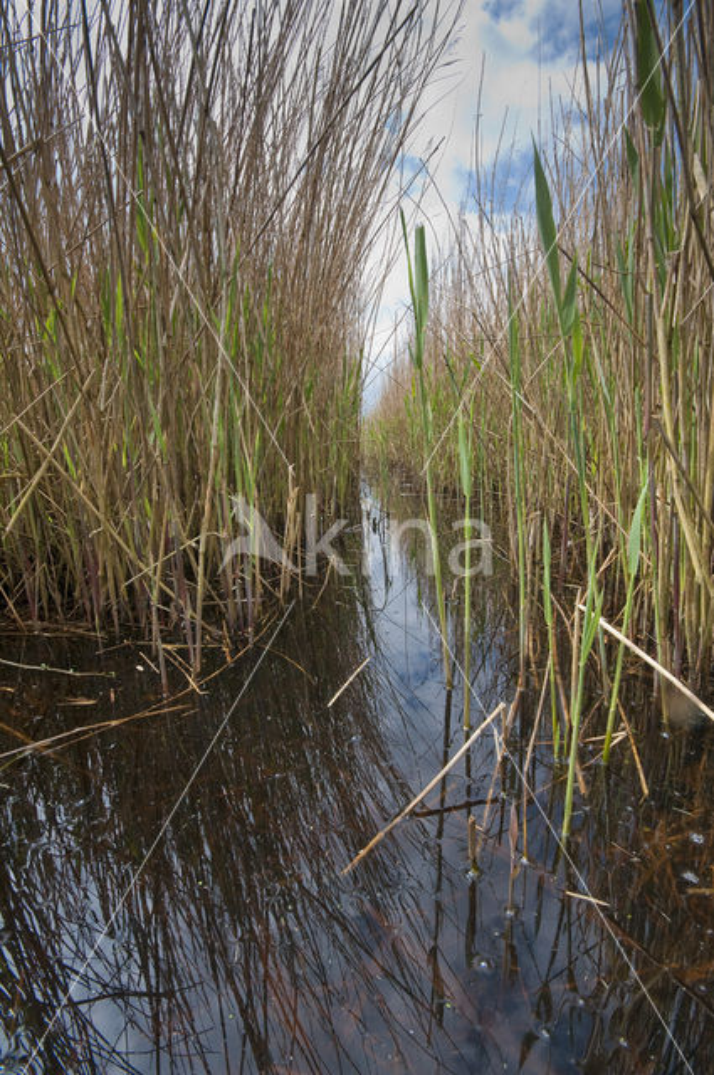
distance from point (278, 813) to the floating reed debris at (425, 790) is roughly 242 millimeters
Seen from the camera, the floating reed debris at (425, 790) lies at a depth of 992 millimeters.
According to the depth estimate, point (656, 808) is 1029 millimeters from the camera.
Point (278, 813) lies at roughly 1061 millimeters from the camera.
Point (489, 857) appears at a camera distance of 957 millimeters.
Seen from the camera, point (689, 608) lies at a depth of 1277 millimeters.
